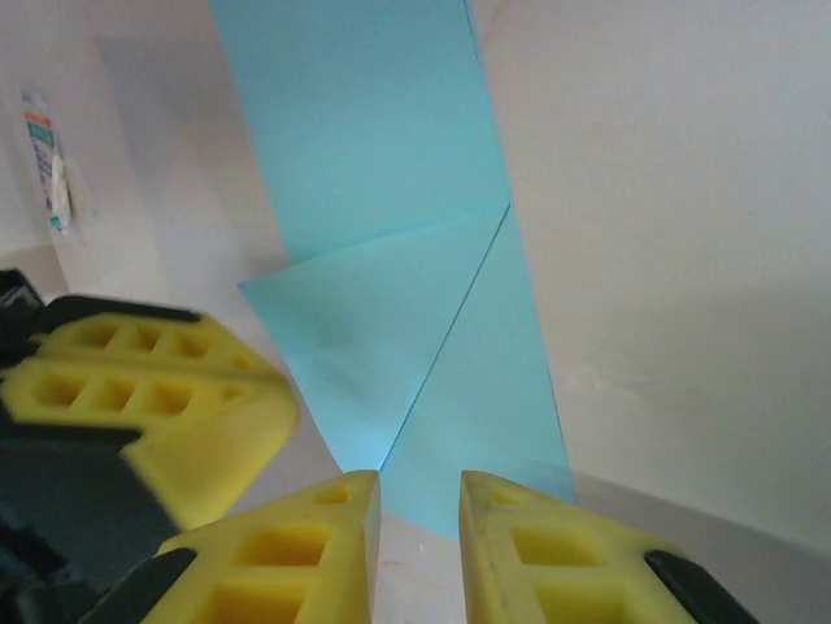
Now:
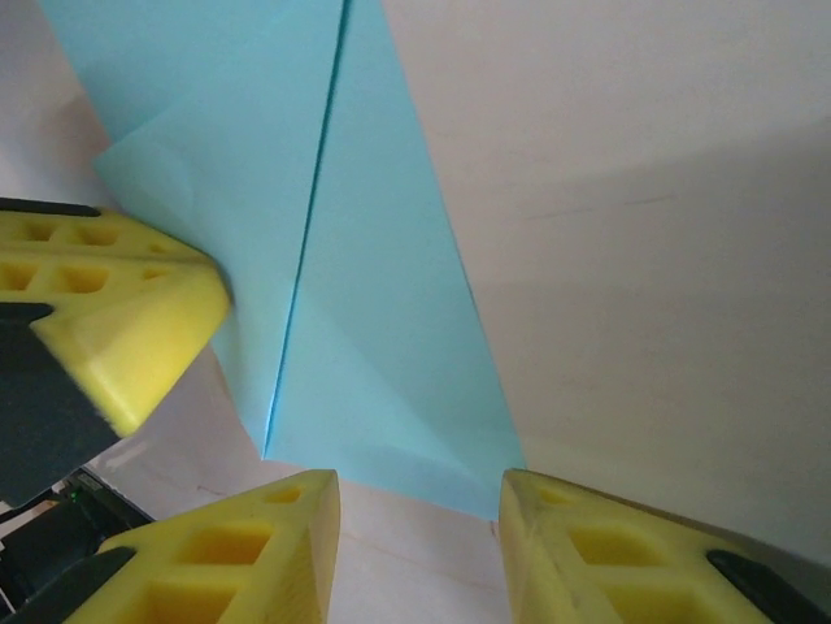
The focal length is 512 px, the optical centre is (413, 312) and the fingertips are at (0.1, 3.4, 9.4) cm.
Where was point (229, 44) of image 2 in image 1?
[404, 227]
